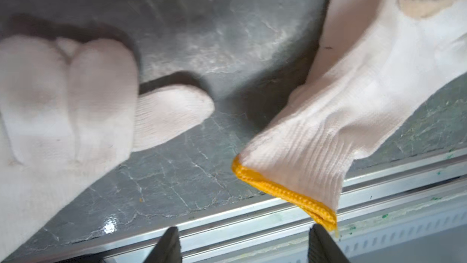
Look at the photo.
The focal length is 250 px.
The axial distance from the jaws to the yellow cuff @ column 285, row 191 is 4.5 cm.
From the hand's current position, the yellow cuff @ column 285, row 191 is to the right.
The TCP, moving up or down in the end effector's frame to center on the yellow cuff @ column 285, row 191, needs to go 2.5 cm down.
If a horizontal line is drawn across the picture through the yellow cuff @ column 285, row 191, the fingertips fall below it.
